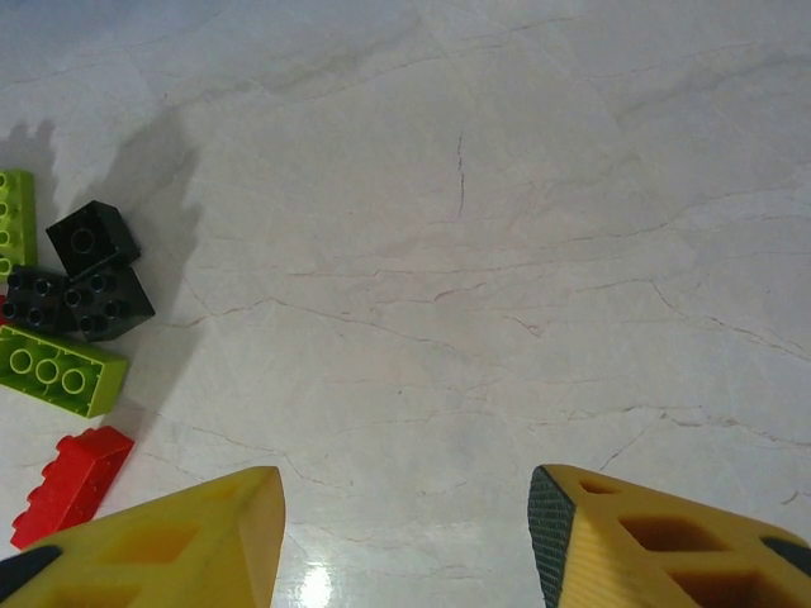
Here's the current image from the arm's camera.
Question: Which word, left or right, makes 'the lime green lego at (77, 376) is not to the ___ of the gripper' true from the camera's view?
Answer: right

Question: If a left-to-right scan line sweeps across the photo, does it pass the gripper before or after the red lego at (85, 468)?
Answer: after

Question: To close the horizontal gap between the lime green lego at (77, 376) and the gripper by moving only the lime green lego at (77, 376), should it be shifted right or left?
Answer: right

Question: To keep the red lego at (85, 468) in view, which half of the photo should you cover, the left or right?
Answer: right

